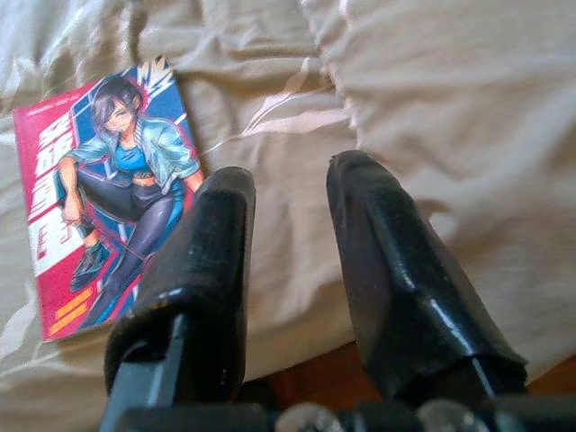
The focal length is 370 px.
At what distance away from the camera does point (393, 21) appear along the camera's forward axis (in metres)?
0.216

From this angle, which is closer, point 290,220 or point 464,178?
point 464,178

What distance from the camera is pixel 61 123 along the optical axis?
12.25 inches

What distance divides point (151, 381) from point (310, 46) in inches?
12.15

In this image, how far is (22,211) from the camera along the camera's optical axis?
29.6cm

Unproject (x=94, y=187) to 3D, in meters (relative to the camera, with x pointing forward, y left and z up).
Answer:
(0.289, 0.153, 0.021)

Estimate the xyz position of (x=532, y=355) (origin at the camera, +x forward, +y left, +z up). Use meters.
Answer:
(0.164, -0.115, -0.065)

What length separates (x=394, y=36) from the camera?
0.703 ft

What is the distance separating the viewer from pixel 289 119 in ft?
0.983

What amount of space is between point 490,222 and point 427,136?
0.182 feet

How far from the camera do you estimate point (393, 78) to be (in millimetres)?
210

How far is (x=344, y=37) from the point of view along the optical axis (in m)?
0.243

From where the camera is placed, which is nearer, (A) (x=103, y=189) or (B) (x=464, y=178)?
(B) (x=464, y=178)

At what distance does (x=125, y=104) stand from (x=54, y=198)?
9.8 centimetres

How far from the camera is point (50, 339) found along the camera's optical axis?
259 millimetres

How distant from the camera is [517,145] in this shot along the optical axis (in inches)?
6.54

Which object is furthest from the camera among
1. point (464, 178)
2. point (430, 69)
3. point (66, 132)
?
point (66, 132)

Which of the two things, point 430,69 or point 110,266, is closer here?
point 430,69

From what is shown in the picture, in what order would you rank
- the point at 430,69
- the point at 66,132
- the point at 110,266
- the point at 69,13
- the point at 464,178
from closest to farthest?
the point at 464,178
the point at 430,69
the point at 110,266
the point at 66,132
the point at 69,13

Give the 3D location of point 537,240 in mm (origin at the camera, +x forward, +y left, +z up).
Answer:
(160, -115, -12)

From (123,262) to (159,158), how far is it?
0.282 feet

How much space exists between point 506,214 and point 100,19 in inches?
15.06
